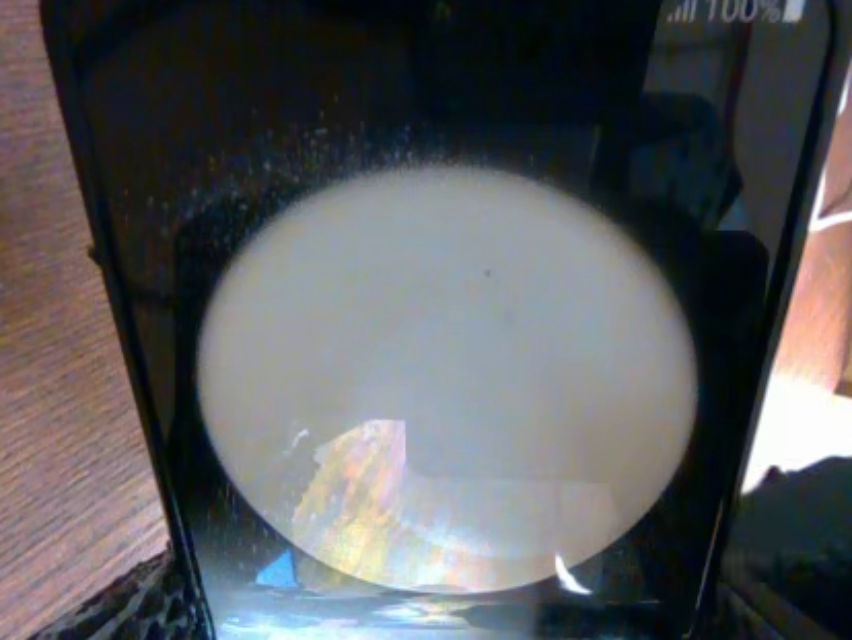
Determine the lateral and vertical displacement of the end effector required to align it with the phone in the tool frame. In cm, please. Left 0.0 cm / up 3.5 cm
How far away from the viewer does the phone sit? In cm, please. 8.0 cm
